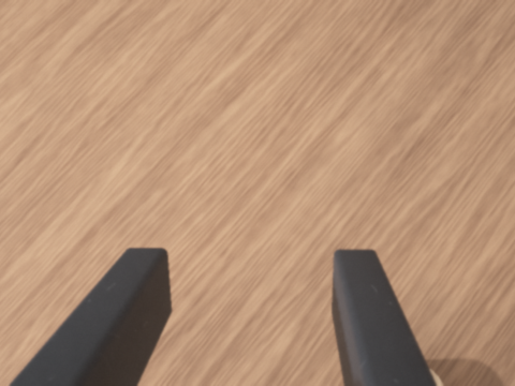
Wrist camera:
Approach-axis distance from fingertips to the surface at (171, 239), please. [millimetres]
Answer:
197
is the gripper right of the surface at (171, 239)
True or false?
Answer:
True.
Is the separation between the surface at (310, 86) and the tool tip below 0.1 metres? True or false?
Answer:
False.
